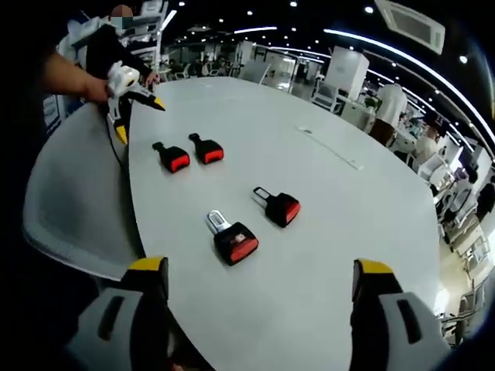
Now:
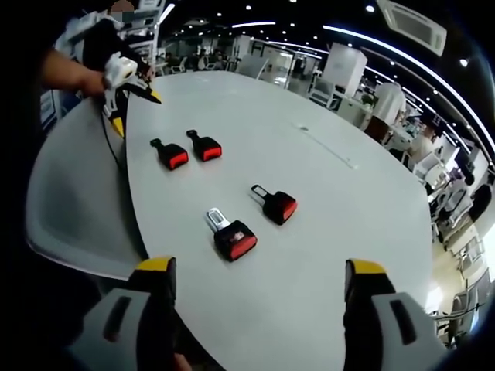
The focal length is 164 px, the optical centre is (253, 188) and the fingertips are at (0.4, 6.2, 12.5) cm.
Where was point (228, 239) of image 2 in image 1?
[228, 241]
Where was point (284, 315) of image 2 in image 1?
[288, 320]
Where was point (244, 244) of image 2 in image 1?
[245, 247]
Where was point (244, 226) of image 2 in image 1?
[245, 228]
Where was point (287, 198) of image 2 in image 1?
[290, 199]
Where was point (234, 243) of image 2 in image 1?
[235, 245]
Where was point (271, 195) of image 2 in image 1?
[273, 196]
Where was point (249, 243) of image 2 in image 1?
[250, 246]
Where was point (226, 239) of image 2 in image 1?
[226, 242]
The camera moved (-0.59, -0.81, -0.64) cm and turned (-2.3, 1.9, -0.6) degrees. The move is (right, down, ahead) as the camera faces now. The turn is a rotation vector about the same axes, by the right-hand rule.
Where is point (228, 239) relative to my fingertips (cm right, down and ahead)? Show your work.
Same point in image 1: (228, 241)
Lens distortion: small
With the camera's turn undone = (228, 241) rotated by (2.3, -1.9, 0.6) degrees = (222, 234)
Disparity in x = 222 - 228 = -6 px, too small to triangulate
Depth ≈ 21.2 cm
Right of the camera ≈ -3.4 cm
Down from the camera ≈ 6.9 cm
Offset = (right, down, depth) - fingertips = (-3.4, 6.9, 21.2) - (0.4, 6.2, 12.5) = (-3.8, 0.7, 8.7) cm
Is that point where the fingertips would close? no
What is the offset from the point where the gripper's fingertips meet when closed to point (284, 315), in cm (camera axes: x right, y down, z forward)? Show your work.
Same point in image 1: (288, 320)
Lens distortion: too large to triangulate
Depth ≈ 16.9 cm
Right of the camera ≈ 4.2 cm
Down from the camera ≈ 17.3 cm
Offset = (right, down, depth) - fingertips = (4.2, 17.3, 16.9) - (0.4, 6.2, 12.5) = (3.8, 11.1, 4.4) cm
Is that point where the fingertips would close? no
